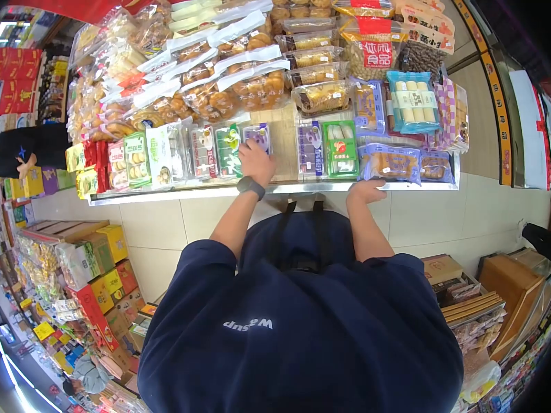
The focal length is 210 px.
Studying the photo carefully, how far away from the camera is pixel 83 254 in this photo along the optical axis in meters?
1.170

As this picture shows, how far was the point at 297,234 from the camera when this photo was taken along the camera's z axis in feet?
1.503

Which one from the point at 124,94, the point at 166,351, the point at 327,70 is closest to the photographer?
the point at 166,351

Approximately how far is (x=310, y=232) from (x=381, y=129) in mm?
374

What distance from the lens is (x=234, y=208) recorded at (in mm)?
450

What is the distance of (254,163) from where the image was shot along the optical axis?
0.512 meters

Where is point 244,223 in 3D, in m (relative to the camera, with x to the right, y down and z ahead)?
(-0.068, 0.036, 0.453)

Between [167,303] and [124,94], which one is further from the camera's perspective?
[124,94]

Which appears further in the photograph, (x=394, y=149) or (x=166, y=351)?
(x=394, y=149)

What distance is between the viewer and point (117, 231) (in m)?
1.644

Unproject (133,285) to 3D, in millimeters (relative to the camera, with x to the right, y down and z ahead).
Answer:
(-1542, 877, 1817)

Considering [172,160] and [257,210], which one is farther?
[257,210]

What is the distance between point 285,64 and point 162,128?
0.394 metres

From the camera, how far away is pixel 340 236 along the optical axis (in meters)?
0.479

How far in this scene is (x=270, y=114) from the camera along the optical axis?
627mm

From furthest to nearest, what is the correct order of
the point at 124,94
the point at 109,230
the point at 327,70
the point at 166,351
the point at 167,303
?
the point at 109,230 → the point at 124,94 → the point at 327,70 → the point at 167,303 → the point at 166,351

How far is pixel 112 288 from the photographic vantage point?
1485 millimetres

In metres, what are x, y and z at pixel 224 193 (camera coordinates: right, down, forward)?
(-0.224, -0.059, 0.909)

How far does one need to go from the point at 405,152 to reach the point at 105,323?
90.60 inches

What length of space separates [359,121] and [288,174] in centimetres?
27.6

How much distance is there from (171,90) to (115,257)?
1883 mm

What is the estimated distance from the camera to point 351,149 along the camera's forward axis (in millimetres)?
546

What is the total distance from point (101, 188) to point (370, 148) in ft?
3.243
